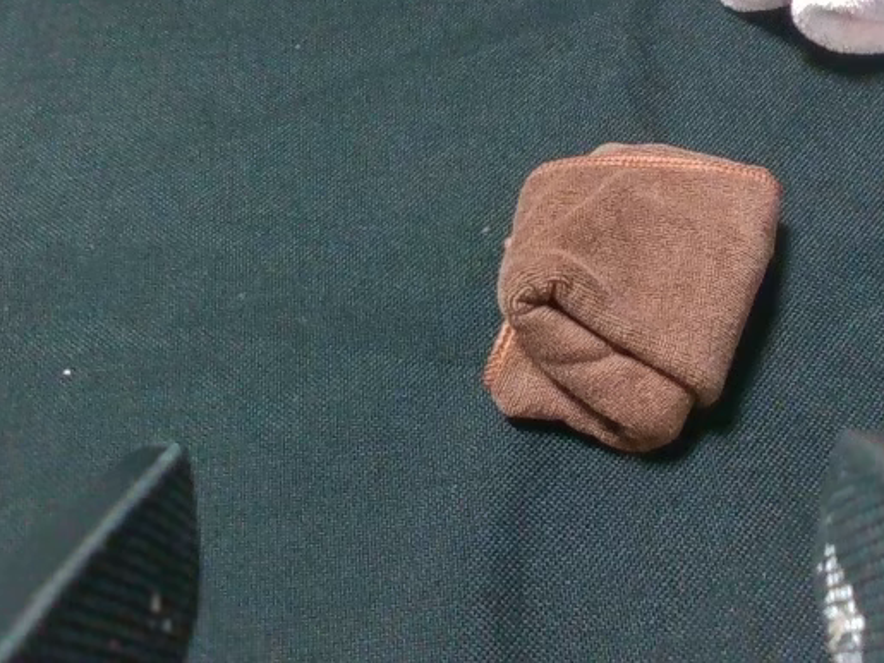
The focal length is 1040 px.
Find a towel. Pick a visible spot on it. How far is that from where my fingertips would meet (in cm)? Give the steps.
Where the fingertips would meet: at (503, 510), depth ≈ 12.4 cm
Towel: at (637, 258), depth ≈ 36.7 cm
Ahead = object depth - fingertip depth = 36.7 - 12.4 = 24.3 cm
Right of the fingertips ≈ 5.4 cm
Down from the fingertips ≈ -2.9 cm
Distance = √(ahead² + right² + down²) = √(24.3² + 5.4² + (-2.9)²) = 25.1 cm
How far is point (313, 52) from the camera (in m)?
0.481
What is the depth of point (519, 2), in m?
0.490
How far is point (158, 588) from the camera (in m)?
0.095
